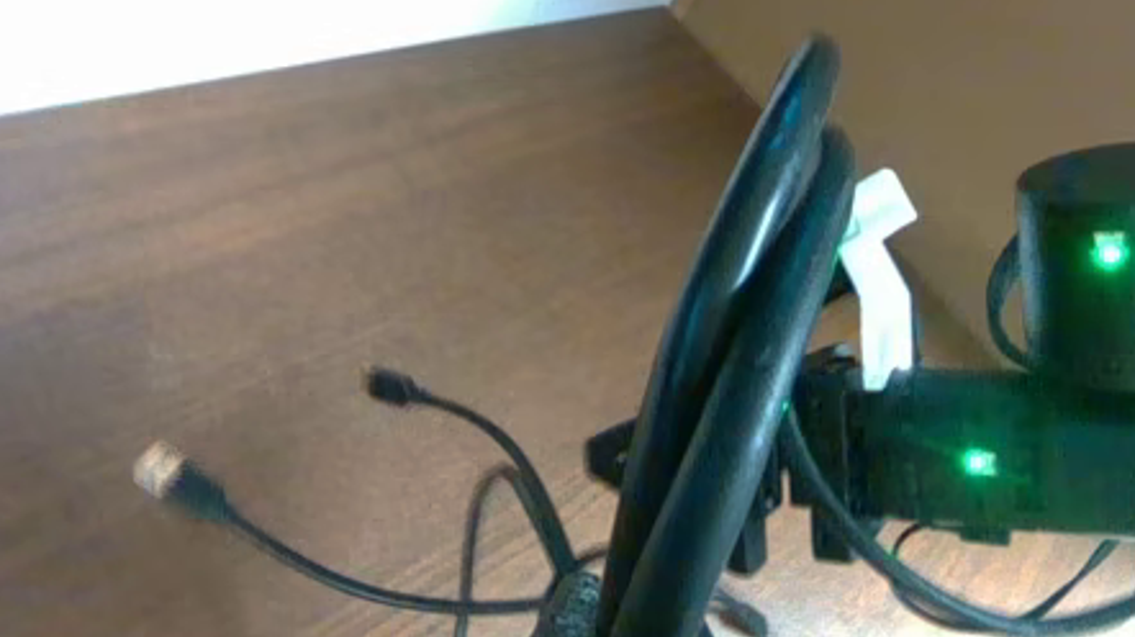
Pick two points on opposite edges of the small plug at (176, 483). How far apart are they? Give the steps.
Real size ≈ 5.4 cm
Opposite edges: (144, 456), (220, 521)
Apparent size = √((220 − 144)² + (521 − 456)²) = 100 px
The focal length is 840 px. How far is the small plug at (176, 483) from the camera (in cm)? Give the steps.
Distance from the camera = focal length × real size ÷ apparent size = 840 × 5.4 ÷ 100 = 45.4 cm
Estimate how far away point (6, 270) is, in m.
0.469
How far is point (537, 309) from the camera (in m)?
0.638
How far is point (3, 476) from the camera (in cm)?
41.2
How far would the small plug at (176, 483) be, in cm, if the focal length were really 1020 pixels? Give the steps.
Distance from the camera = focal length × real size ÷ apparent size = 1020 × 5.4 ÷ 100 = 55.1 cm
